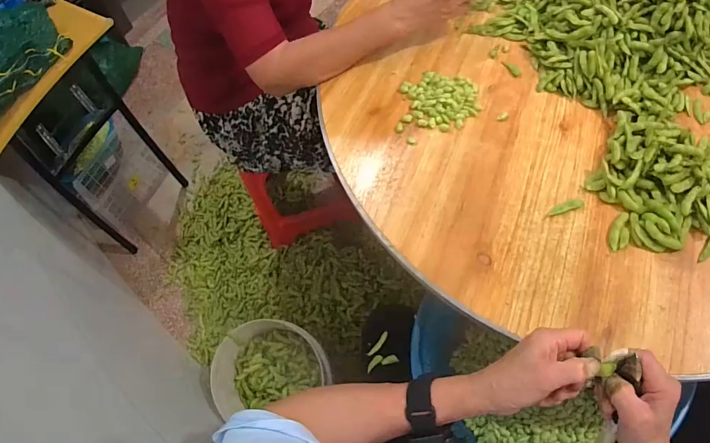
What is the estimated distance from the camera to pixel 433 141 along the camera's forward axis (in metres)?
0.565

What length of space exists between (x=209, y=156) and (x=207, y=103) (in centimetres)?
91.4

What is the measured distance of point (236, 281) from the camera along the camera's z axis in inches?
54.15

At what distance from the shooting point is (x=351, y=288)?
1181mm

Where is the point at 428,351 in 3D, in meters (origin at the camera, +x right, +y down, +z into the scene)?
(0.096, 0.185, 0.586)

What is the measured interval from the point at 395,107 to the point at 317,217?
809mm

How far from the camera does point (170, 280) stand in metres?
1.511

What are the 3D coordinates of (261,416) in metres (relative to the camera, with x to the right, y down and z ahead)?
(-0.089, 0.171, 0.349)

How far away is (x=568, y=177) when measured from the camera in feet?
1.602

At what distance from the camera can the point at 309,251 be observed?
4.251 feet

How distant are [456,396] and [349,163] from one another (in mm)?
340

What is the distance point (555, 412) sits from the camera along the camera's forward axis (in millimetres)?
522

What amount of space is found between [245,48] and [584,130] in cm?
55.0

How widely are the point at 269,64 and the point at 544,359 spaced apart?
0.577 metres

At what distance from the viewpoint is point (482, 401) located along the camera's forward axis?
1.117 ft

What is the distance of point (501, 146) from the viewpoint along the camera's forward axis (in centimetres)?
53.3

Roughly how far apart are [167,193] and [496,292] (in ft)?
5.137

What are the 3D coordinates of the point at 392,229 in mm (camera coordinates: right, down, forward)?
(45, 9, 521)
